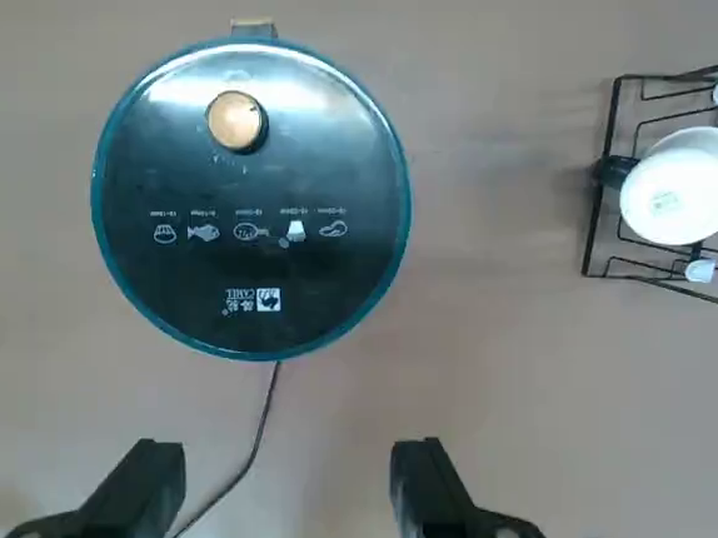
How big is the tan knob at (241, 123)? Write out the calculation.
Physical size ≈ 3.6 cm
Opposite edges: (208, 106), (265, 135)
Size in pixels = √((265 - 208)² + (135 - 106)²) = 64 px
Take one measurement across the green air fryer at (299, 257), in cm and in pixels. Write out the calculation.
Physical size ≈ 19.5 cm
Opposite edges: (128, 298), (409, 231)
Size in pixels = √((409 - 128)² + (298 - 231)²) = 289 px
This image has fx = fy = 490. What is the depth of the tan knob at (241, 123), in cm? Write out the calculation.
Distance from the camera = focal length · physical size / size in pixels = 490 · 3.6 / 64 = 27.6 cm
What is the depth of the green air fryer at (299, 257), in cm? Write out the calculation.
Distance from the camera = focal length · physical size / size in pixels = 490 · 19.5 / 289 = 33.1 cm
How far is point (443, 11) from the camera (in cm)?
52.2
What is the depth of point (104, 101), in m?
0.547
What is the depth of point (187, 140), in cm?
30.3
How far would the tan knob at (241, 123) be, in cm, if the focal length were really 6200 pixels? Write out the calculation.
Distance from the camera = focal length · physical size / size in pixels = 6200 · 3.6 / 64 = 348.8 cm
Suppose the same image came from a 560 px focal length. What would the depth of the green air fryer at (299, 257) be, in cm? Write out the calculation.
Distance from the camera = focal length · physical size / size in pixels = 560 · 19.5 / 289 = 37.8 cm
